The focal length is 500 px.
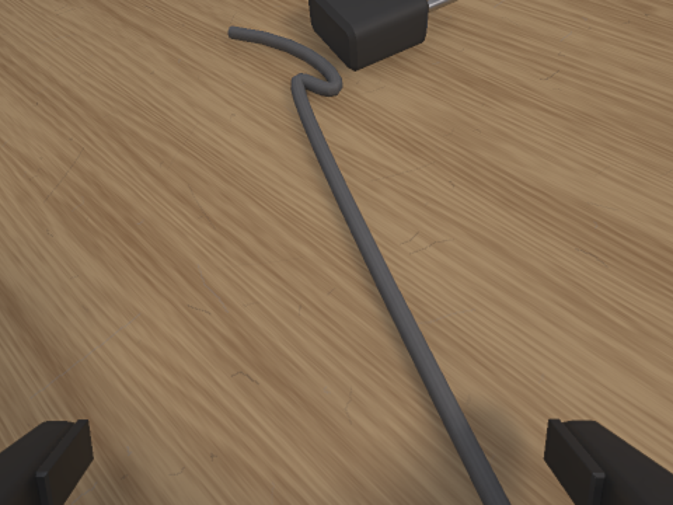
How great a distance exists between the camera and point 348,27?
177 millimetres

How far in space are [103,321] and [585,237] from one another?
0.459 feet

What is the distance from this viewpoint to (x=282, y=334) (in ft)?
0.441

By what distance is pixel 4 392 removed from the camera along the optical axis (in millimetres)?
130

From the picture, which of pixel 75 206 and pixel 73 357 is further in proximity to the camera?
pixel 75 206

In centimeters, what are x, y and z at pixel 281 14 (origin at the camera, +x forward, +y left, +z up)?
(21.8, 2.5, 10.5)

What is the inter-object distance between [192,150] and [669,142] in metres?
0.155

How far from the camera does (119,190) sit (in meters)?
0.168

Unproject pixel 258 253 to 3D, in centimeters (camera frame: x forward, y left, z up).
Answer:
(15.0, 2.4, 0.0)

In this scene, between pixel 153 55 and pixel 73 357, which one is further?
pixel 153 55

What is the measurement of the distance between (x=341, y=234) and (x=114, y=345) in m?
0.073

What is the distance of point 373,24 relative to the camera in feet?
0.585

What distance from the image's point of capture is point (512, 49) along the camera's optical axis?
0.629ft

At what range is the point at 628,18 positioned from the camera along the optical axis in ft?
0.642

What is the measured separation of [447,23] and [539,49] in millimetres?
37

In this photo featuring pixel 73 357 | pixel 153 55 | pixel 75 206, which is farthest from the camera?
pixel 153 55

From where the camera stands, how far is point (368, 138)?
17.2 cm
